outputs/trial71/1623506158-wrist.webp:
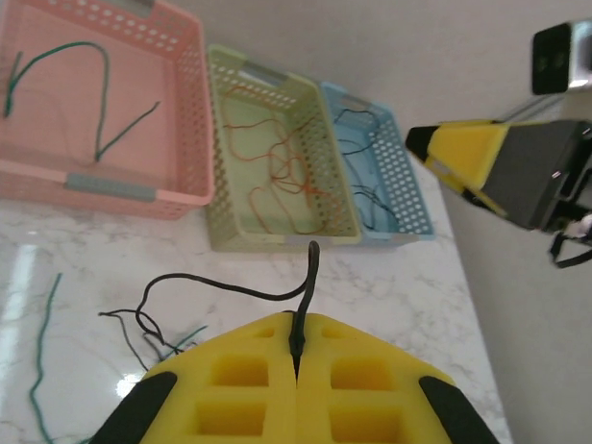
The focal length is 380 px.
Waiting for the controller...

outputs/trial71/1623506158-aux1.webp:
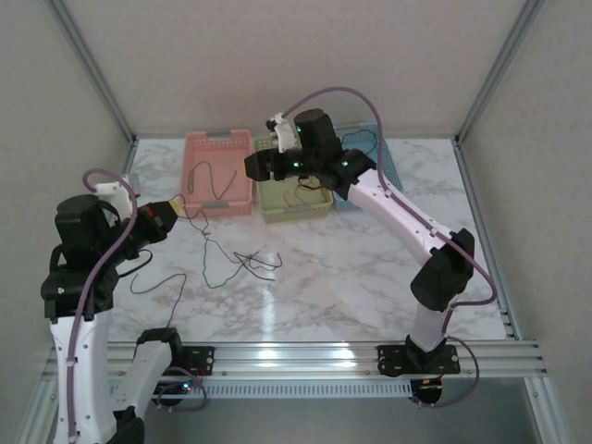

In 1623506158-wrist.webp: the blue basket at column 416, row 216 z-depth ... 71.8cm.
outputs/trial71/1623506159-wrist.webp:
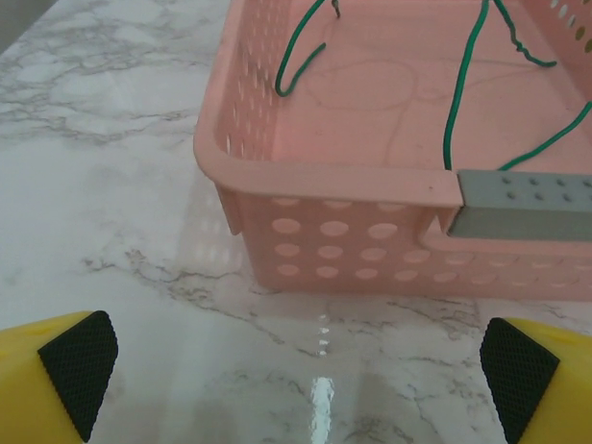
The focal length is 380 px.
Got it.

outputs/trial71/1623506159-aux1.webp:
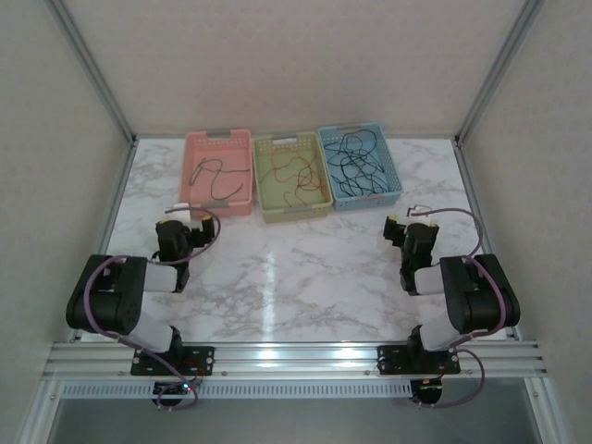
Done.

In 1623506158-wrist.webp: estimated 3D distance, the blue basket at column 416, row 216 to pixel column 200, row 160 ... 44.3cm.
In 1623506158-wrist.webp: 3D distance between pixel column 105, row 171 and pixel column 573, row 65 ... 44.4cm.
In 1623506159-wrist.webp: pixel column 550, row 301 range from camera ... 15.7cm.
